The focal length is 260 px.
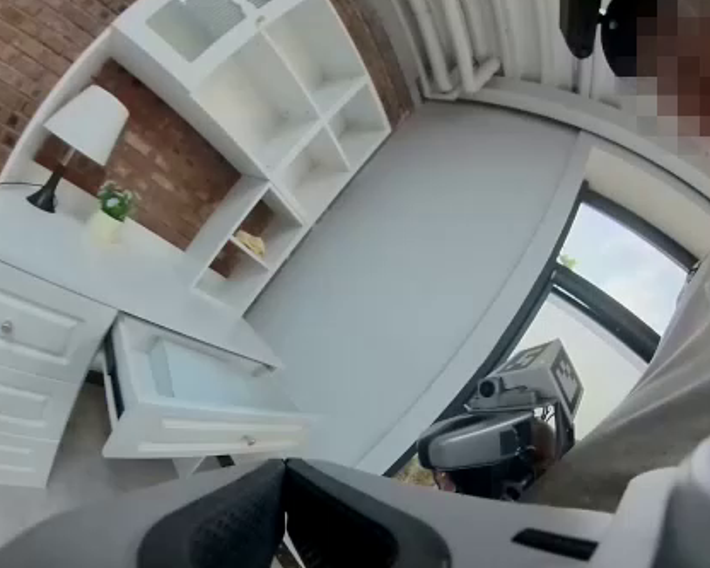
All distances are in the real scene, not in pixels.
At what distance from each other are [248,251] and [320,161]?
61.7cm

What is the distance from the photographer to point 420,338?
1.09 metres

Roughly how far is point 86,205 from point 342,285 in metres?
1.17

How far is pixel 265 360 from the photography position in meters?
0.77

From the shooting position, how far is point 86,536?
20 mm

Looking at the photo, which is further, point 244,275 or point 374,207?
point 374,207

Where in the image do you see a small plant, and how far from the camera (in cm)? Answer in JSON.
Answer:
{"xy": [116, 205], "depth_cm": 55.6}

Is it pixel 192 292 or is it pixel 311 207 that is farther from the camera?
pixel 311 207

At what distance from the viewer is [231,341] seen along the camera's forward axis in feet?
2.27

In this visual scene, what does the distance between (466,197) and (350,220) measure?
0.63 meters

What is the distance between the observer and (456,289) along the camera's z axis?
3.753ft

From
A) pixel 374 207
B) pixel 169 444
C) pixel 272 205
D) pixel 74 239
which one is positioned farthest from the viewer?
pixel 374 207

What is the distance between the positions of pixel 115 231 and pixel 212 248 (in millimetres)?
354

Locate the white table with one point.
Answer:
(24,232)

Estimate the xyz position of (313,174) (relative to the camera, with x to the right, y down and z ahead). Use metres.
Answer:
(-0.189, -0.553, 1.278)

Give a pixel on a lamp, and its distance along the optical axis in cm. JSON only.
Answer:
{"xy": [84, 132], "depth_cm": 39.1}

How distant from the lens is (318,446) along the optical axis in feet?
3.23

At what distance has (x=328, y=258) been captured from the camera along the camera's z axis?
1465mm

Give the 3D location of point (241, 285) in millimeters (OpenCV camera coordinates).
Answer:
(-517, -4, 1118)

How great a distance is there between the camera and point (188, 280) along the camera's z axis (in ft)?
2.78
